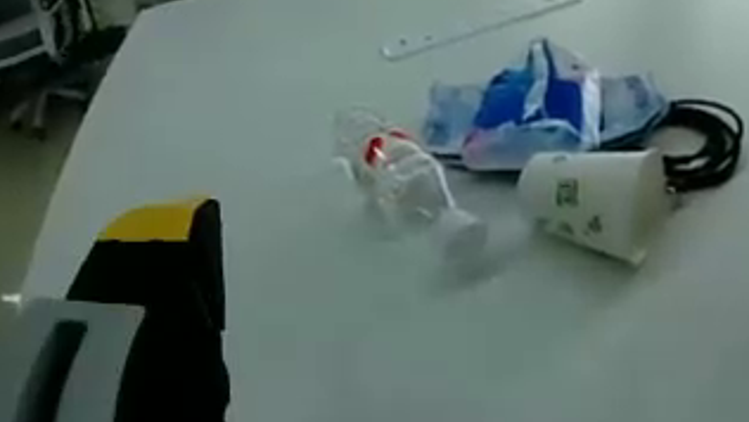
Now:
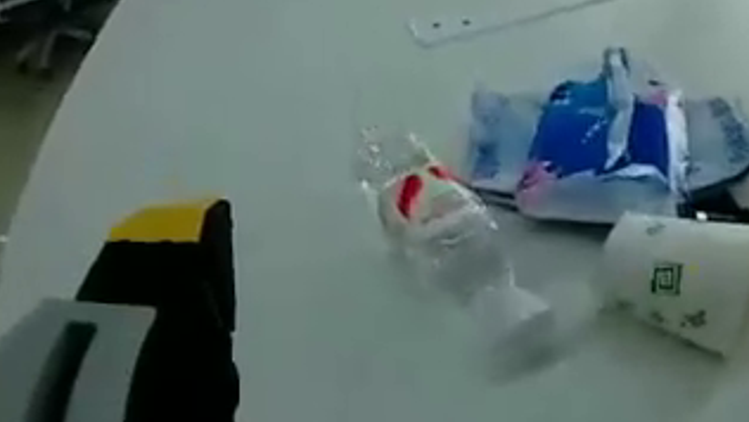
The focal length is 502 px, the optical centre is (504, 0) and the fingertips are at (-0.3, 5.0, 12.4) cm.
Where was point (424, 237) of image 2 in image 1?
[388, 180]
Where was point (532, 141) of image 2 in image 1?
[475, 115]
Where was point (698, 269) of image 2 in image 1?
[590, 183]
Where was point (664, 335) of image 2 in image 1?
[580, 249]
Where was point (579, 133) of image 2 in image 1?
[513, 107]
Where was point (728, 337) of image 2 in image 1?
[625, 240]
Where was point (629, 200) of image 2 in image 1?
[545, 147]
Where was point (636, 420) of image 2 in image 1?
[558, 315]
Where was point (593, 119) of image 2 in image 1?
[522, 94]
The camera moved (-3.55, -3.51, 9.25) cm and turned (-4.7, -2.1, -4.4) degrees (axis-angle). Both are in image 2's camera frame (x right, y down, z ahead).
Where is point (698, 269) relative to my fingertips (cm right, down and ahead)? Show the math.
In image 1: (590, 183)
Lens distortion: too large to triangulate
Depth by eye ≈ 19.5 cm
Right of the camera ≈ 8.9 cm
Down from the camera ≈ 12.4 cm
From the fingertips = (right, down, depth) - fingertips = (8.9, 12.4, 19.5) - (-0.3, 5.0, 12.4) = (9.2, 7.4, 7.1) cm
Is that point where the fingertips would close? no
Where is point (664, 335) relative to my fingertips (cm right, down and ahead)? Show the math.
In image 1: (580, 249)
Lens distortion: too large to triangulate
Depth by eye ≈ 21.5 cm
Right of the camera ≈ 8.6 cm
Down from the camera ≈ 18.0 cm
From the fingertips = (right, down, depth) - fingertips = (8.6, 18.0, 21.5) - (-0.3, 5.0, 12.4) = (8.9, 13.0, 9.1) cm
Is that point where the fingertips would close? no
